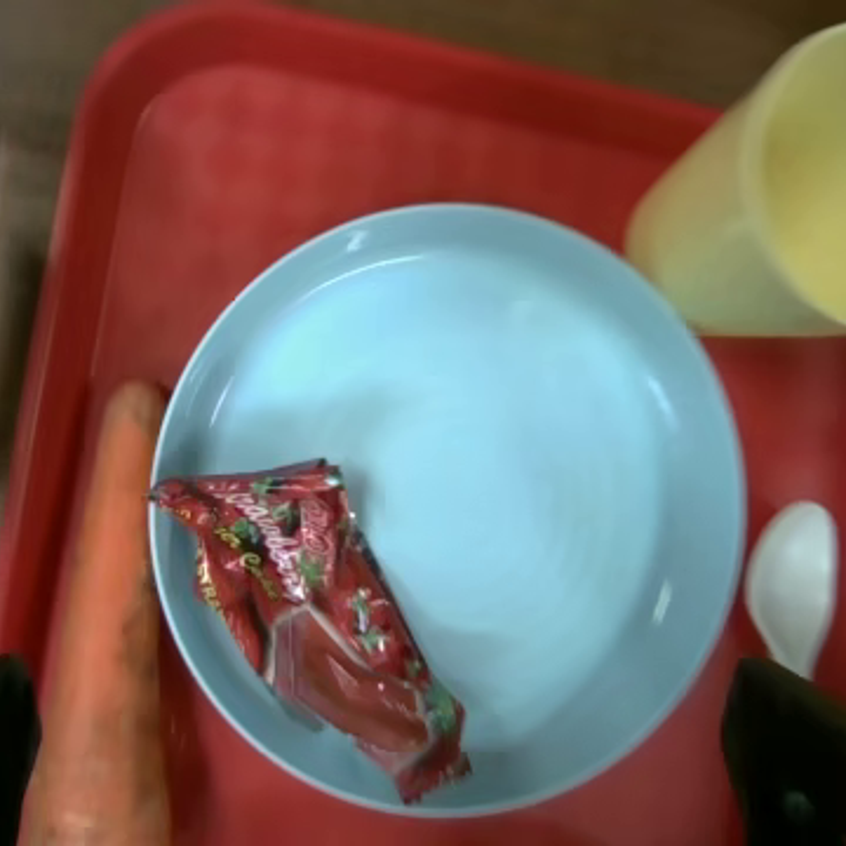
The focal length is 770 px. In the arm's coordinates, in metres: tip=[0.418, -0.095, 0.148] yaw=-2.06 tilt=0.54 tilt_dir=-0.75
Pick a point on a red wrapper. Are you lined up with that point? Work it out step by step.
Red wrapper: at (318, 621)
Where the gripper would land: (313, 567)
Gap right in the image ≈ 0.002 m
Gap up in the image ≈ -0.016 m
Image right, in the arm's axes = (cos(yaw), sin(yaw)) = (cos(-2.06), sin(-2.06)) = (-0.470, -0.883)
Image up, in the arm's axes = (-sin(yaw), cos(yaw)) = (0.883, -0.470)
Move = gap right * image right + gap up * image up = 0.002 * (-0.470, -0.883) + (-0.016) * (0.883, -0.470) = (-0.015, 0.006) m
Target = tip + move = (0.418, -0.095) + (-0.015, 0.006) = (0.403, -0.089) m
Distance to move = sqrt((-0.015)^2 + 0.006^2) = 0.016 m
Lined up (within 0.02 m)? 0.016 < 0.02, so yes
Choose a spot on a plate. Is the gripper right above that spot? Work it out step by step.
Plate: at (551, 473)
Where the gripper would land: (313, 567)
Gap right in the image ≈ 0.079 m
Gap up in the image ≈ 0.028 m
Image right, in the arm's axes = (cos(yaw), sin(yaw)) = (cos(-2.06), sin(-2.06)) = (-0.470, -0.883)
Image up, in the arm's axes = (-sin(yaw), cos(yaw)) = (0.883, -0.470)
Move = gap right * image right + gap up * image up = 0.079 * (-0.470, -0.883) + 0.028 * (0.883, -0.470) = (-0.012, -0.083) m
Target = tip + move = (0.418, -0.095) + (-0.012, -0.083) = (0.406, -0.178) m
Distance to move = sqrt((-0.012)^2 + (-0.083)^2) = 0.084 m
Lined up (within 0.02 m)? 0.084 >= 0.02, so no
